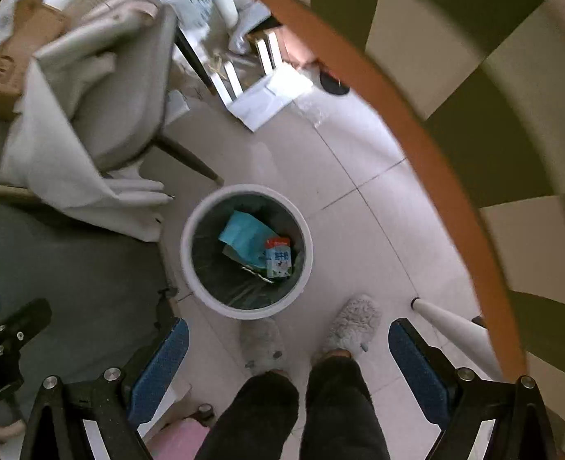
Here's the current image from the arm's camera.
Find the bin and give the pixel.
(208, 290)
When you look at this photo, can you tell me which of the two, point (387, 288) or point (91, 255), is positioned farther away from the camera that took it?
point (387, 288)
